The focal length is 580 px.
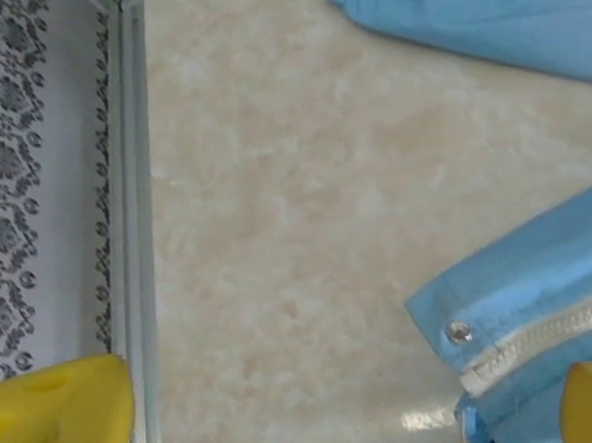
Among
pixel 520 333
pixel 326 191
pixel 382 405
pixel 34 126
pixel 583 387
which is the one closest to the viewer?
pixel 583 387

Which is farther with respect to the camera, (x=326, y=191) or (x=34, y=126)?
(x=34, y=126)

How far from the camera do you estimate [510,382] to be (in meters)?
0.248

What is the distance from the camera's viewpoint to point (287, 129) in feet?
1.444

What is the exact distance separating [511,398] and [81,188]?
410mm

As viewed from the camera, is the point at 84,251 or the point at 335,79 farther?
the point at 84,251

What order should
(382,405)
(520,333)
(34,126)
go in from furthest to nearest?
(34,126) > (382,405) > (520,333)

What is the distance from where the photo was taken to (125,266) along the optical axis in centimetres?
49.3

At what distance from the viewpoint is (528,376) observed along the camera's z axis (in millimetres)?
245

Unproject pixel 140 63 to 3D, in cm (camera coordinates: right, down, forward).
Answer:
(-14.2, -14.6, 53.4)

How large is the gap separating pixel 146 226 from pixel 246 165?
0.100 m

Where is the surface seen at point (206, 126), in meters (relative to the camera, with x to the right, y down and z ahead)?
(-0.072, -0.078, 0.473)

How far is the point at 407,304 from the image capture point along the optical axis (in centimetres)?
26.8

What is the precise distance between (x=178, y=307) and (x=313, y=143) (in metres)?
0.158

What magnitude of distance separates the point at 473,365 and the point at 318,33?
29.8 cm

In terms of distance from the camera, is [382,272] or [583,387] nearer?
[583,387]

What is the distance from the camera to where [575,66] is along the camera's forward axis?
1.150 feet

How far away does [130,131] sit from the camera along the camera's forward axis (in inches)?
20.62

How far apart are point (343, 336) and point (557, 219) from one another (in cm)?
17.4

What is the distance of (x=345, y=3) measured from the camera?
426 mm

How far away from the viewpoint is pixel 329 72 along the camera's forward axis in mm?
437

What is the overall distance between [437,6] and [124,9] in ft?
1.100

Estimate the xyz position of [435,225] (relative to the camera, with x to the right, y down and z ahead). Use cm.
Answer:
(9.2, 0.2, 37.4)
